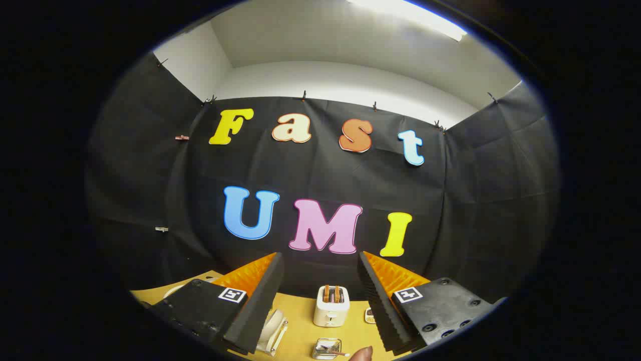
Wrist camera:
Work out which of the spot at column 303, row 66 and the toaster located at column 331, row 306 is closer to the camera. toaster located at column 331, row 306
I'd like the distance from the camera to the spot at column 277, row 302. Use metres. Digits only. 0.60
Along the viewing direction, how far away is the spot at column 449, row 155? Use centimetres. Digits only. 94
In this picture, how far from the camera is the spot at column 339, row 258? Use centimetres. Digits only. 81
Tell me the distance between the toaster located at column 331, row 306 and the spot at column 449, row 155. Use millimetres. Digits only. 1290
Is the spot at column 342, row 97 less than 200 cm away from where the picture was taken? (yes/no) Yes
